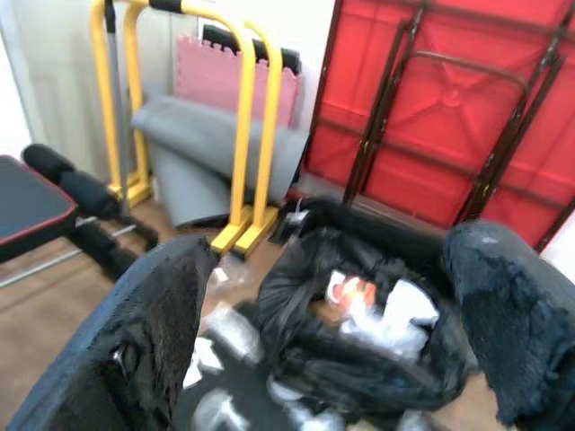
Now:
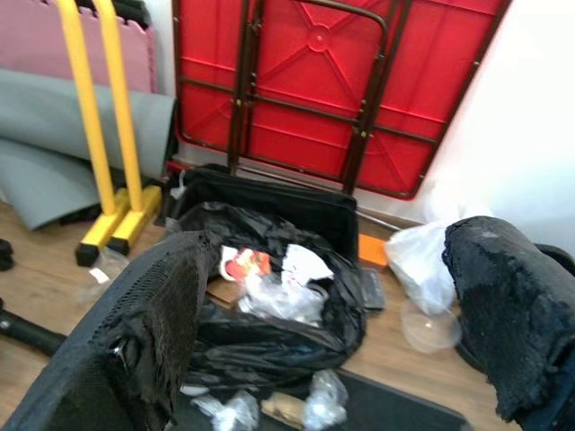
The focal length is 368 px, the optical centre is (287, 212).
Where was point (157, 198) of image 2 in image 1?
[274, 219]
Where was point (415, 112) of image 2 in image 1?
[546, 174]
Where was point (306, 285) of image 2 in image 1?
[409, 322]
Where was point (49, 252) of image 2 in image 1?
hidden
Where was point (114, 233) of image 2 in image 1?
[236, 242]
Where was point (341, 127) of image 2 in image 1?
[463, 178]
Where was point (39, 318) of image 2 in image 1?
hidden
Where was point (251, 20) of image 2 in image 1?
[393, 74]
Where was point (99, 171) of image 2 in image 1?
[236, 186]
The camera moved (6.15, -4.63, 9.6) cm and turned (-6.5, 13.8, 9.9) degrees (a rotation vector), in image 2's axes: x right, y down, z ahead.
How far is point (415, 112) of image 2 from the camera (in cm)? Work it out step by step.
In image 1: (546, 174)
Lens distortion: small
Corrected for the turn = (546, 174) rotated by (6.5, -13.8, -9.9) degrees = (423, 106)
Parallax in x = 423 - 415 = 8 px, too small to triangulate
Depth by eye ~ 108.6 cm
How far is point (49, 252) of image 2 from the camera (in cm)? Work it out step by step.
In image 1: hidden, so can't triangulate
Depth by eye ~ 109.9 cm
